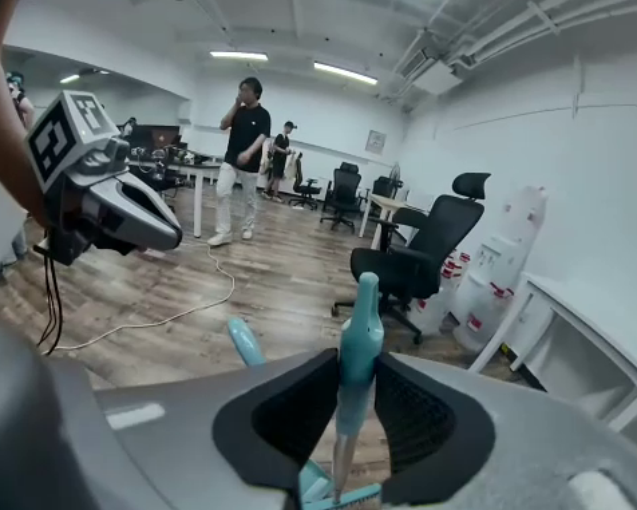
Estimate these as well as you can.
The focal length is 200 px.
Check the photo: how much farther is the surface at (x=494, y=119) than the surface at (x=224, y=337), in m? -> 0.4m
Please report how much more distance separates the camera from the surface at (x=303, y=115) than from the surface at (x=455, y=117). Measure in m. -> 2.1m
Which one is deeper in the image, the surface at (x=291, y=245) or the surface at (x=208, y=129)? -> the surface at (x=208, y=129)
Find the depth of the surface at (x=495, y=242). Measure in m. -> 1.2m
